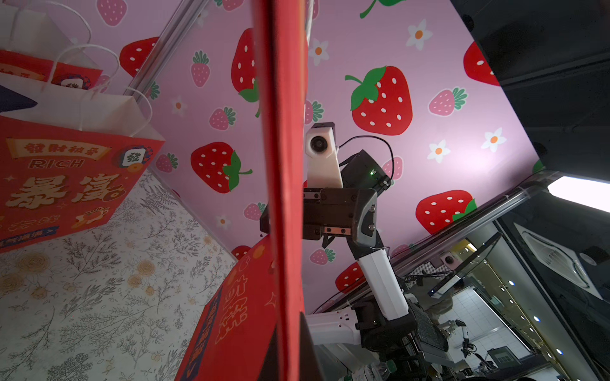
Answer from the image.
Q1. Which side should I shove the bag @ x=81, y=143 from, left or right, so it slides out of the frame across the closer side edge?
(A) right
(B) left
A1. A

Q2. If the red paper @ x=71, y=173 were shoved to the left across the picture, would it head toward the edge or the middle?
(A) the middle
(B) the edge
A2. B

